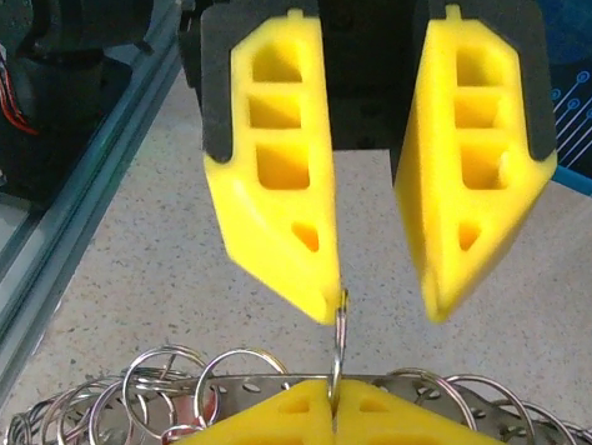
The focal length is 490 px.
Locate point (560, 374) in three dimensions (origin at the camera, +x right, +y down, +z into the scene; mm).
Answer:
(241, 138, 428)

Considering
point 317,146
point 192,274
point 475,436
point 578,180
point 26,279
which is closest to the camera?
point 475,436

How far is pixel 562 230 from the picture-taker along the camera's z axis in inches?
24.12

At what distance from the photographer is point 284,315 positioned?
35.9 cm

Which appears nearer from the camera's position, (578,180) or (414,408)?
(414,408)

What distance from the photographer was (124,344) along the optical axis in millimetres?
301

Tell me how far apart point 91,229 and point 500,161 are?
31.0cm

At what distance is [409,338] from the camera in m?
0.39

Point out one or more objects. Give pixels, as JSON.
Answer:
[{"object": "keyring", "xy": [337, 339]}]

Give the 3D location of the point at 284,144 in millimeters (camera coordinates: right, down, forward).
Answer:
(-2, -16, 98)

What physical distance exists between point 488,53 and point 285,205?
2.27 inches

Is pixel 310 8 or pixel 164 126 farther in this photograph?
pixel 164 126

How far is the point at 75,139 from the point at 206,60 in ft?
1.04

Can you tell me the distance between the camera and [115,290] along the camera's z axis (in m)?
0.32

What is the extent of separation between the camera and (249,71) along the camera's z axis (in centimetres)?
10.4

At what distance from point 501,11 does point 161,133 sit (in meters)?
0.38

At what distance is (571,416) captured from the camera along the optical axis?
39.7 centimetres

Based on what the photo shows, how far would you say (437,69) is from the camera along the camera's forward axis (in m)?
0.10
